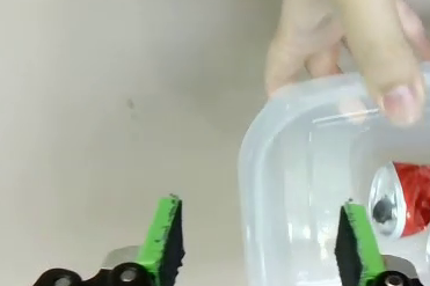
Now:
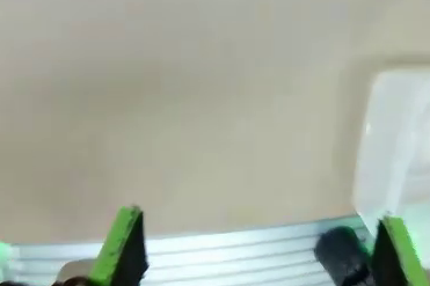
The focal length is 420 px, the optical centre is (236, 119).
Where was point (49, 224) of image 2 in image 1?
out of view
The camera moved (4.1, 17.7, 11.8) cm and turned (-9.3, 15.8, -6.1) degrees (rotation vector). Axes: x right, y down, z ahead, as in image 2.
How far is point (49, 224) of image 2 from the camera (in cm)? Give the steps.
Same point in image 1: out of view, so can't triangulate
Depth by eye ≈ 38.5 cm
